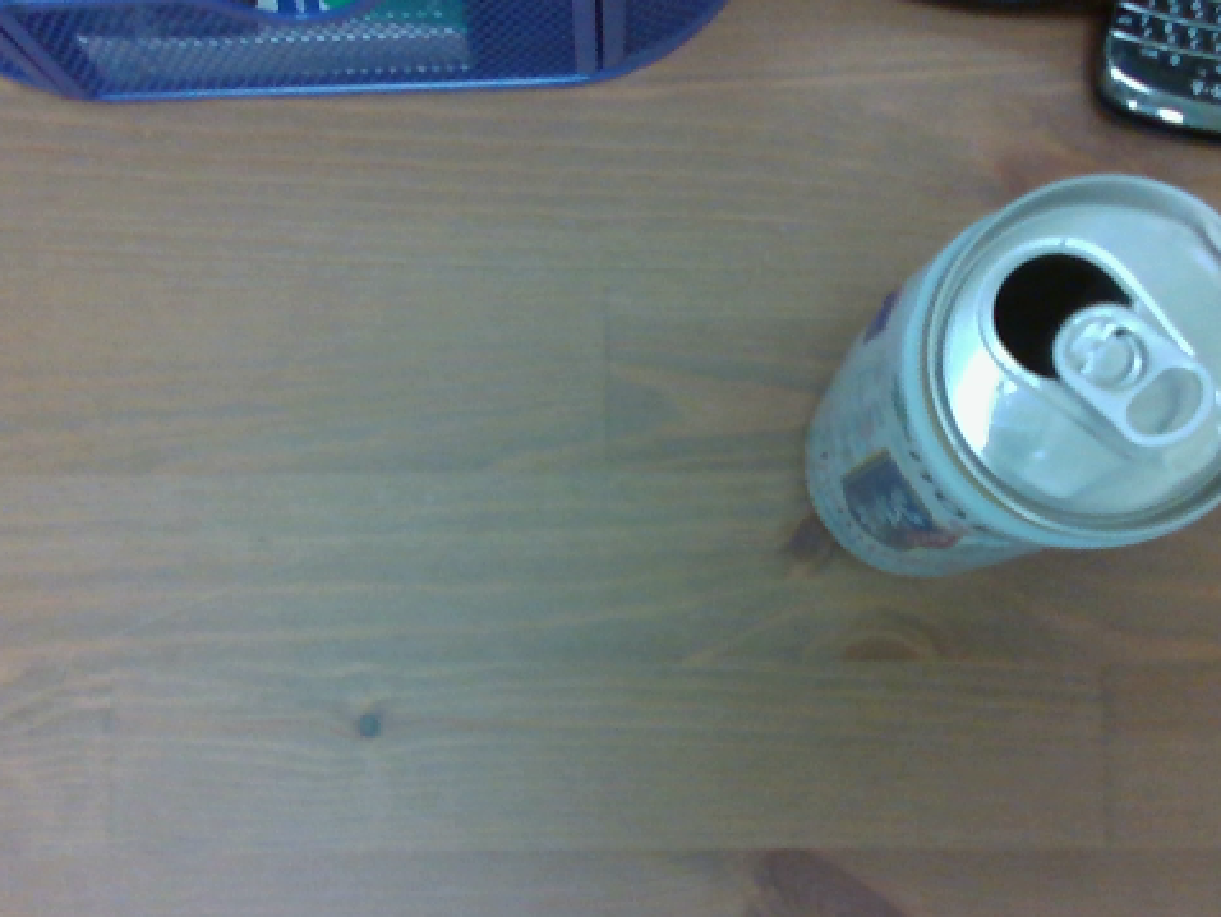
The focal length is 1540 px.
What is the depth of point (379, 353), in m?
0.38
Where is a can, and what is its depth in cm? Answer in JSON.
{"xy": [1071, 384], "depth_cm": 22.4}
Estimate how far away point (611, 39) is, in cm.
36.3
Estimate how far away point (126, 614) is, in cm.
37.9
